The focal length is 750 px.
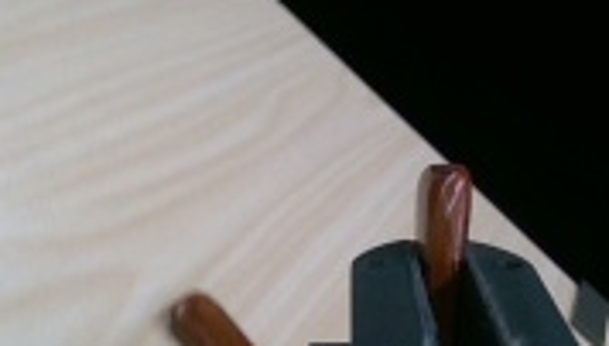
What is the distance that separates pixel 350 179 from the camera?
0.328m

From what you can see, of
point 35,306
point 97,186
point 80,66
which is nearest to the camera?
point 35,306

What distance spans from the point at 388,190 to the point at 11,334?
191mm

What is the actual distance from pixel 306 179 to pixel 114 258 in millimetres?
105

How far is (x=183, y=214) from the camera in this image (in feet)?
0.833

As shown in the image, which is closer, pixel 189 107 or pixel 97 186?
pixel 97 186

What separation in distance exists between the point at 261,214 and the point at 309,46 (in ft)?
0.473

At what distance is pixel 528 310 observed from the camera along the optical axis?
0.085 meters

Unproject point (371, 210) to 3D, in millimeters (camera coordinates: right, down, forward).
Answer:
(29, 17, 320)

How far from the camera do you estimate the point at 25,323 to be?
7.60 inches

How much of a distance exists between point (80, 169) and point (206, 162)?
0.052 meters

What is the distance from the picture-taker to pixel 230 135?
30.1 cm

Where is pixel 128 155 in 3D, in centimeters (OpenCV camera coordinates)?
(-5.9, -0.5, 25.9)

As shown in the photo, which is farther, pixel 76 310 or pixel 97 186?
pixel 97 186

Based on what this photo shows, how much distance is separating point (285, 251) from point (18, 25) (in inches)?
4.81

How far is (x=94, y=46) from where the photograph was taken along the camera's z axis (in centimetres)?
29.2

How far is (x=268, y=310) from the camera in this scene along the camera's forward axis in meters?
0.244

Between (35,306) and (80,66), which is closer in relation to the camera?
(35,306)

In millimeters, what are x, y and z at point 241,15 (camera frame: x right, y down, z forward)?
(-30, -75, 376)

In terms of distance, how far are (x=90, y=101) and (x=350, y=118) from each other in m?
0.139

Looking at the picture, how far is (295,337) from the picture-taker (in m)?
0.242

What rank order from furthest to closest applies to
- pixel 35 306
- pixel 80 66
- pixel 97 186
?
pixel 80 66 > pixel 97 186 > pixel 35 306

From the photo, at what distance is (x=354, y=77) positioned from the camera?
1.311 ft
